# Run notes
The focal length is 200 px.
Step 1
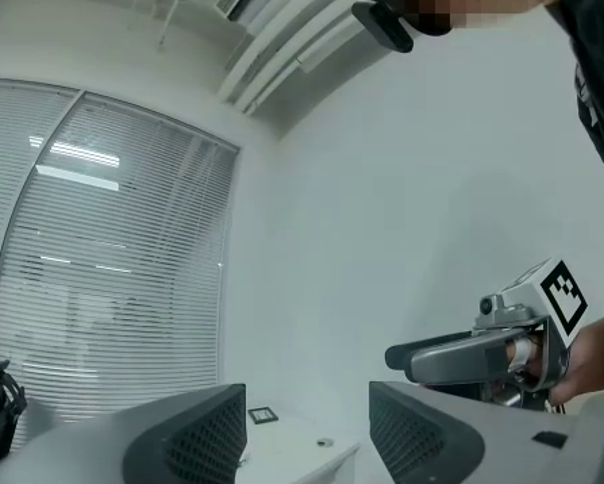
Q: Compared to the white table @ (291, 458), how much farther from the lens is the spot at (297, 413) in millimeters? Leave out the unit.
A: 357
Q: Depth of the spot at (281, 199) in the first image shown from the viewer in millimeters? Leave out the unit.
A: 1399
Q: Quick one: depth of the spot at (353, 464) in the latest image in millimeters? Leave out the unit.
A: 474
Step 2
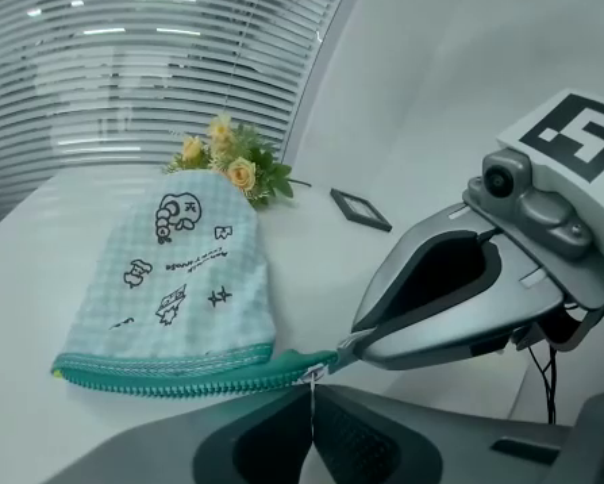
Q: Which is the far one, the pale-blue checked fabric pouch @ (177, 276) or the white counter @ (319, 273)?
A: white counter
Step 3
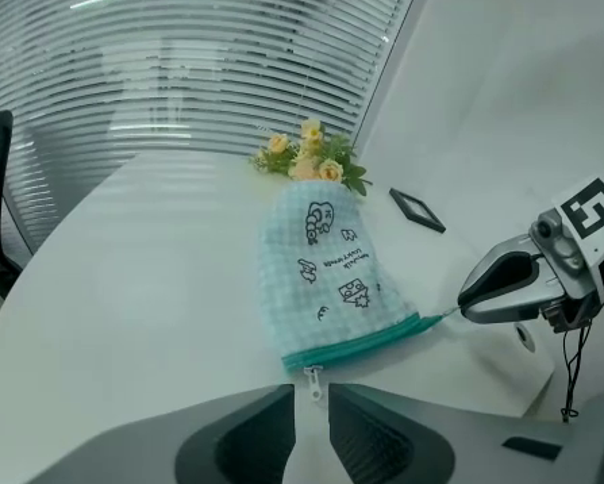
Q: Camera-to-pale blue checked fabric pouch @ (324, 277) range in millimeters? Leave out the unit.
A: 187
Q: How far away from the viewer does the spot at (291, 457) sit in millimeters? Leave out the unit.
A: 81
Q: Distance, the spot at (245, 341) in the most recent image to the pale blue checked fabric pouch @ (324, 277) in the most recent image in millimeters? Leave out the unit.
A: 90
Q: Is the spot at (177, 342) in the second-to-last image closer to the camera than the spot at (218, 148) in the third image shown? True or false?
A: True.
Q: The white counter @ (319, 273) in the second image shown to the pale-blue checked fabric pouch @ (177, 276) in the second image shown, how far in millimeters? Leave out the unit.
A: 148
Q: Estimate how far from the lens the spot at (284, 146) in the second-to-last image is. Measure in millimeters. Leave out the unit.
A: 511
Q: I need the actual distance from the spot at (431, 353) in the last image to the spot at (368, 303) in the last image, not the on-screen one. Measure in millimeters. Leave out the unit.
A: 93
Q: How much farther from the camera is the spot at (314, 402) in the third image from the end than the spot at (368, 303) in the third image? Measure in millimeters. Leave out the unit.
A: 592
